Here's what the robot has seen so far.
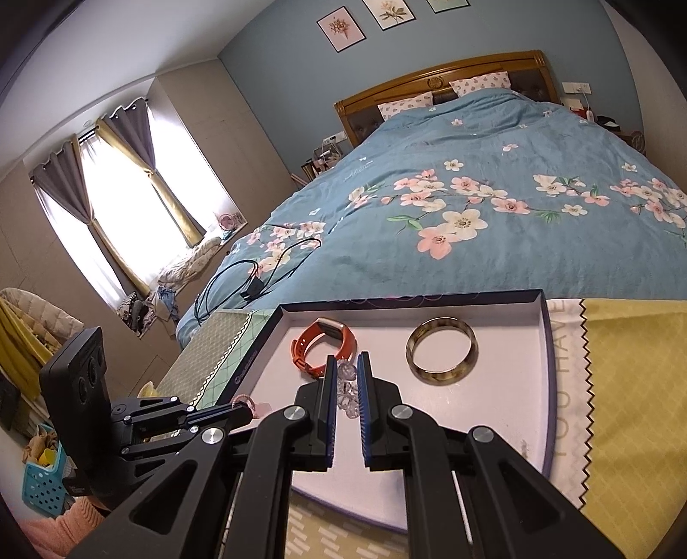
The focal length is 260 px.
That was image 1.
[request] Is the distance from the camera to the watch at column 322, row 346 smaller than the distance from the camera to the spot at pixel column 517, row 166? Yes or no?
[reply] Yes
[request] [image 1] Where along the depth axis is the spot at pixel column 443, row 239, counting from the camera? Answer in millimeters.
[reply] Around 424 mm.
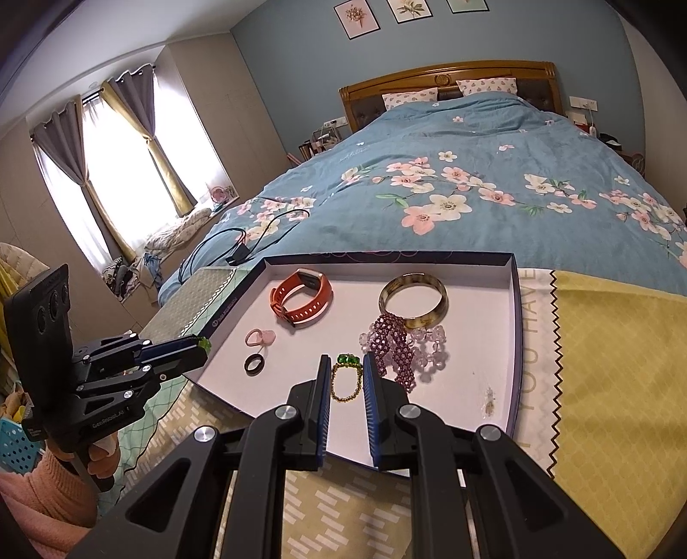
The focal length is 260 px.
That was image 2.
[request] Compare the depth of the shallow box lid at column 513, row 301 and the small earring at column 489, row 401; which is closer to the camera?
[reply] Pretty sure it's the small earring.
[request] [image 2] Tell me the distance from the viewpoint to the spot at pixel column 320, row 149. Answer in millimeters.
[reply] About 2173 mm from the camera.
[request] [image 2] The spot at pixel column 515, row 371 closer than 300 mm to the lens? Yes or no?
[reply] Yes
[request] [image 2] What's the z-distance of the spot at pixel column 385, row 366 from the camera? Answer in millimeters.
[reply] The depth is 194 mm.
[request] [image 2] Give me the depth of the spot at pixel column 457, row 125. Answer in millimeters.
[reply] 1052 mm, roughly.
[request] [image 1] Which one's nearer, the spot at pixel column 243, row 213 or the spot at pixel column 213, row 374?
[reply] The spot at pixel column 213, row 374, I think.
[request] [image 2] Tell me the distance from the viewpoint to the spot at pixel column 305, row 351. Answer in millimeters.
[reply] The depth is 234 mm.
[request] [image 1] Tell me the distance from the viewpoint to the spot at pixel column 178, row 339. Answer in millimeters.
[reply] Estimated at 918 mm.
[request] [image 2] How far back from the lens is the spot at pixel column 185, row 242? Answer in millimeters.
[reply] Approximately 1868 mm.
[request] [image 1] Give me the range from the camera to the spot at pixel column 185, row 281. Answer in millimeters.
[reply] Somewhere near 1872 mm.
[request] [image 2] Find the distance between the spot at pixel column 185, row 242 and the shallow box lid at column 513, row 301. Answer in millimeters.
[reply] Roughly 2275 mm in a straight line.
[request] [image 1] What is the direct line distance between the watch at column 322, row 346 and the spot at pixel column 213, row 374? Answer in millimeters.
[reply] Just about 189 mm.
